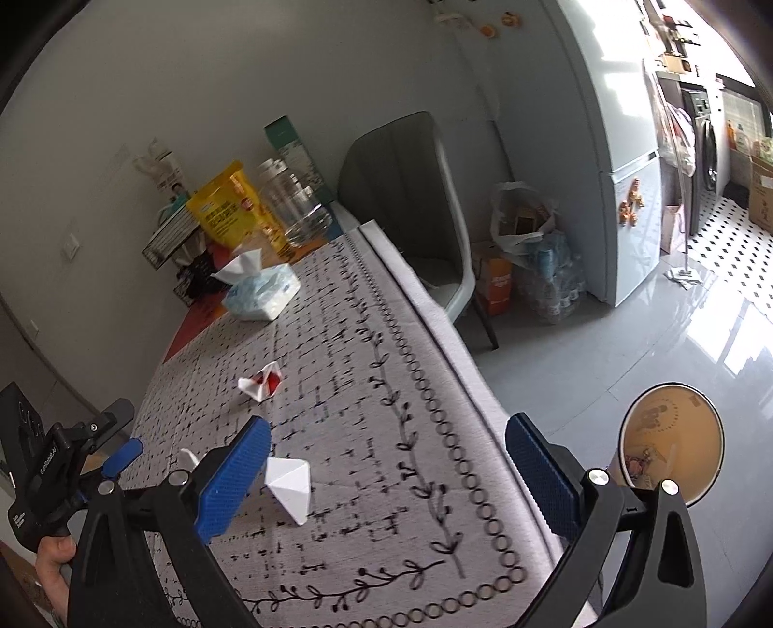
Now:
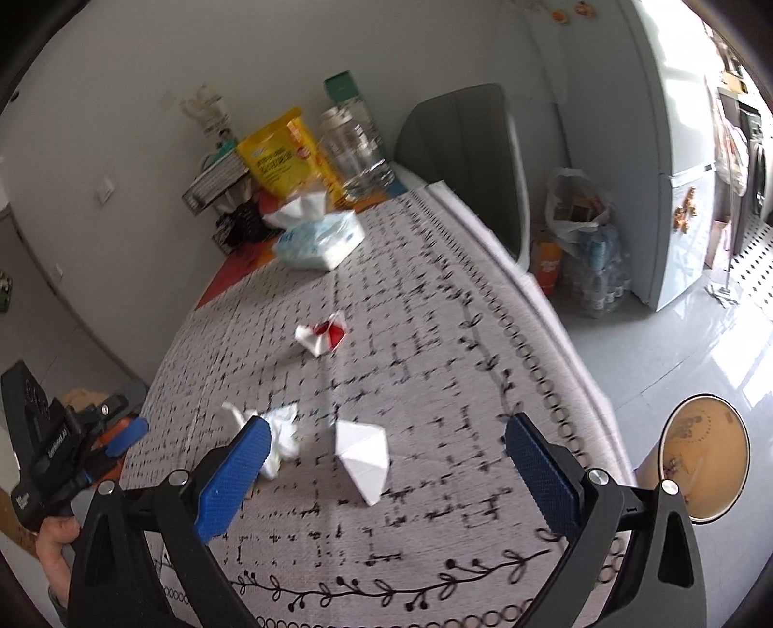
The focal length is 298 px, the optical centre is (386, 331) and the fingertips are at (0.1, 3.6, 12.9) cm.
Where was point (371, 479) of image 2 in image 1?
[297, 504]
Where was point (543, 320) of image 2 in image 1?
[444, 352]
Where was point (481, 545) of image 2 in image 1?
[385, 556]
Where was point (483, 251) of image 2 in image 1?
[399, 291]
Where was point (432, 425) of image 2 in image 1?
[344, 456]
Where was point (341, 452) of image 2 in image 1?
[269, 483]
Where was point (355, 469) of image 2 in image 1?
[283, 496]
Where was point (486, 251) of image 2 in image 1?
[401, 290]
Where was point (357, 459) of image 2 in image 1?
[285, 487]
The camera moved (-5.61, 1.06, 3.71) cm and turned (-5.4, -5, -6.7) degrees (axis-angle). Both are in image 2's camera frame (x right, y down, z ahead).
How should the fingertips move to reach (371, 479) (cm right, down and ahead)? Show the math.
Same point in image 1: (297, 504)
Lens distortion: too large to triangulate
Depth by eye ~ 17.5 cm
Right of the camera ~ -1.0 cm
Down from the camera ~ 9.6 cm
From the fingertips = (right, down, depth) - fingertips = (-1.0, 9.6, 17.5) - (0.1, 3.6, 12.9) = (-1.1, 6.0, 4.6) cm
Between the fingers? no
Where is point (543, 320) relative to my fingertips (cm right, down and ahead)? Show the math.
Same point in image 1: (444, 352)
Lens distortion: too large to triangulate
Depth by eye ~ 22.0 cm
Right of the camera ~ 12.9 cm
Down from the camera ~ -0.9 cm
From the fingertips = (right, down, depth) - fingertips = (12.9, -0.9, 22.0) - (0.1, 3.6, 12.9) = (12.8, -4.5, 9.1) cm
Between the fingers? no
